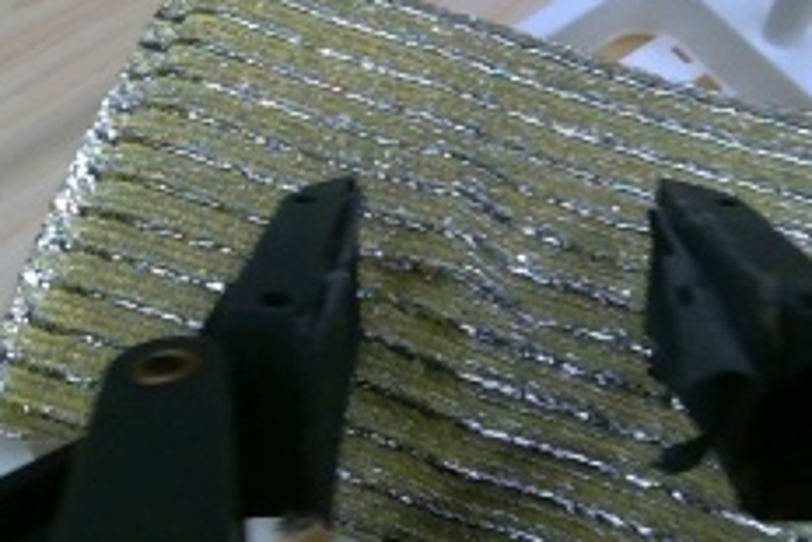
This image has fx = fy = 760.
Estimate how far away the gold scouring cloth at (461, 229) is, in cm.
12.1
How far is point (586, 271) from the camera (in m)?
0.111
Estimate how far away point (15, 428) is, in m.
0.097
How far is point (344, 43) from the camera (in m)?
0.133
